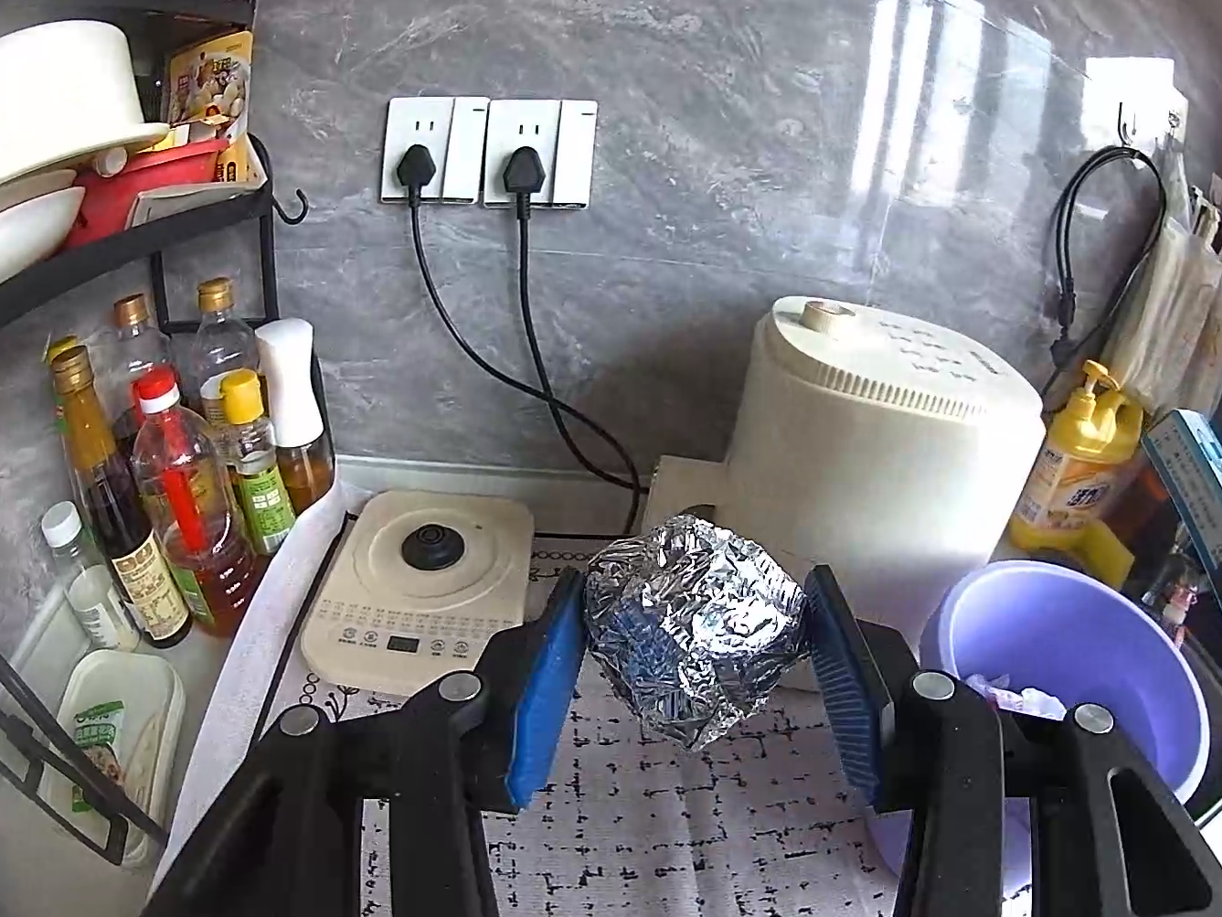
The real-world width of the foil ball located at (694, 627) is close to 4.1cm.
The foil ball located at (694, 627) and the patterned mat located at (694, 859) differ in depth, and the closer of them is the foil ball.
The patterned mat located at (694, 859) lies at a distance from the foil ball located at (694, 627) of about 27.9cm.
